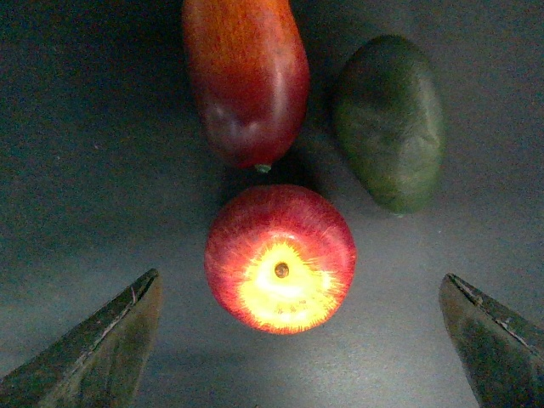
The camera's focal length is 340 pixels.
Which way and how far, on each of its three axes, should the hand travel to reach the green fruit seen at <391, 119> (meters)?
right by 0.049 m, then up by 0.025 m, then forward by 0.087 m

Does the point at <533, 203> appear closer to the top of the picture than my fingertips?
yes

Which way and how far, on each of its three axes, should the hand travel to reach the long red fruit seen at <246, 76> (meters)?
left by 0.020 m, then up by 0.044 m, then forward by 0.092 m

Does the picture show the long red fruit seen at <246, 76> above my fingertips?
yes

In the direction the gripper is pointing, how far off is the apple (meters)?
0.042 m

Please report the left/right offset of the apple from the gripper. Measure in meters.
left by 0.004 m

